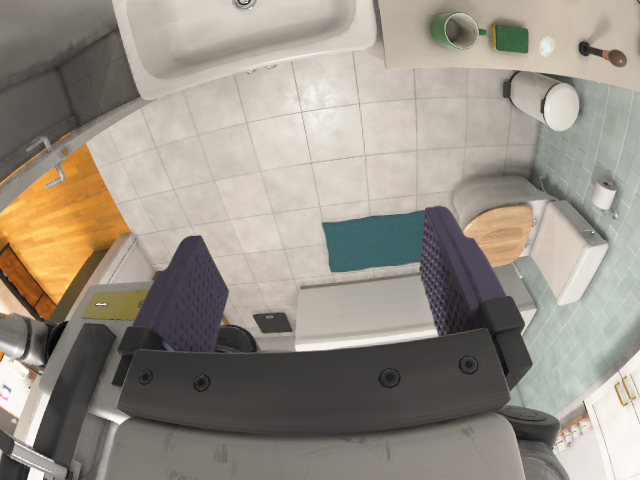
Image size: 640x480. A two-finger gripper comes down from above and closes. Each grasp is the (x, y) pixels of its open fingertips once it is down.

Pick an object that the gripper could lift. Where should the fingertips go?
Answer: [[507, 22], [507, 54]]

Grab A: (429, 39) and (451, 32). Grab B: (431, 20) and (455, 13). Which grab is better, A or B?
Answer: A

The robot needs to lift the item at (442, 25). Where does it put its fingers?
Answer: [[442, 47], [443, 9]]

